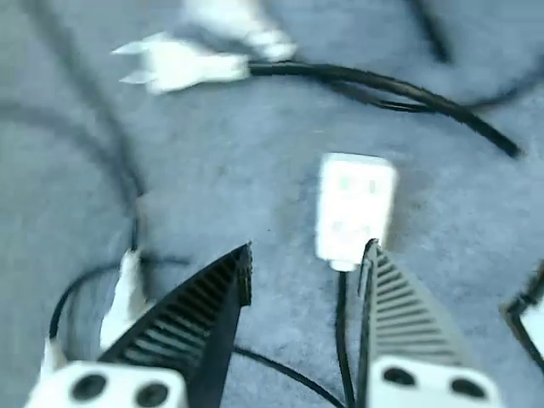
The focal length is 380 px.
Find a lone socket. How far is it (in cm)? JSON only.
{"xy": [356, 206], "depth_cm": 17.0}
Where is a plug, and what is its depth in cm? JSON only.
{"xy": [174, 64], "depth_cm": 16.3}
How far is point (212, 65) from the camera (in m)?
0.161
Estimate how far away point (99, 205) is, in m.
0.209
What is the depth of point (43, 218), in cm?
21.8
